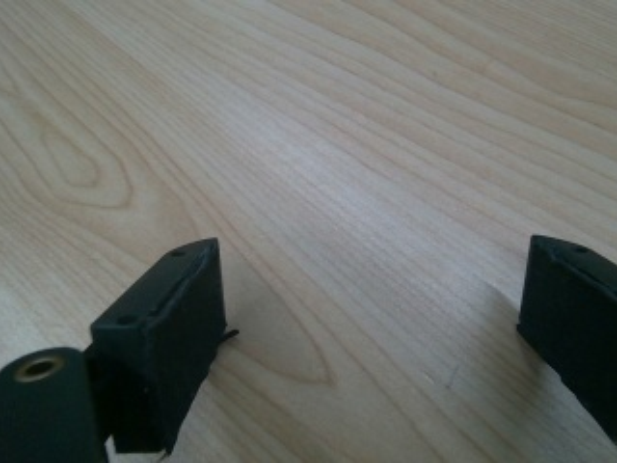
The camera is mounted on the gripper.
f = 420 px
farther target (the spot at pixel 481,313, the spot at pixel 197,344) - The spot at pixel 481,313.
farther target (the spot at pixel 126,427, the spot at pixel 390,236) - The spot at pixel 390,236.
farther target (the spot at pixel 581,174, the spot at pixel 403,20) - The spot at pixel 403,20.
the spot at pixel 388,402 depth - 3.7 in.
